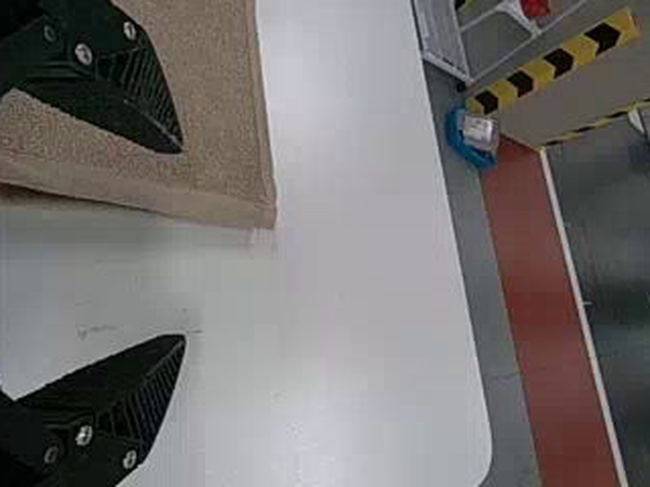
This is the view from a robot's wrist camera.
Q: How far off is pixel (86,281) from whoever took this picture?
a. 61.4 inches
b. 16.7 inches
c. 8.7 inches
d. 32.0 inches
A: c. 8.7 inches
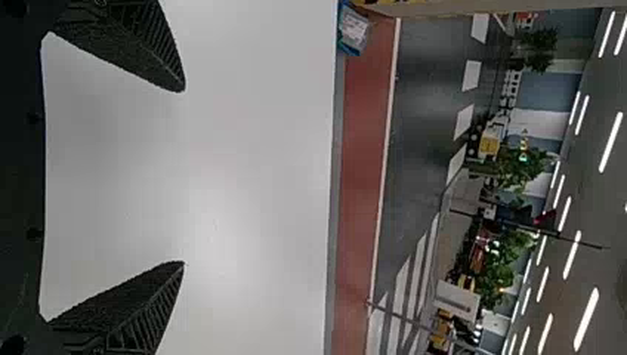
Q: How far off is pixel (496,25) from whoever took this picture?
a. 318.6 inches
b. 801.2 inches
c. 200.9 inches
d. 505.2 inches
A: a. 318.6 inches
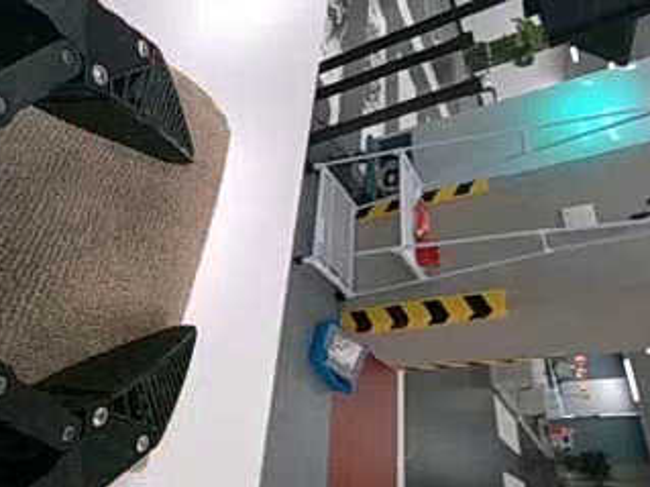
Q: How far off is pixel (312,129) from whoever took this picture?
a. 45.0 inches
b. 92.0 inches
c. 22.0 inches
A: b. 92.0 inches
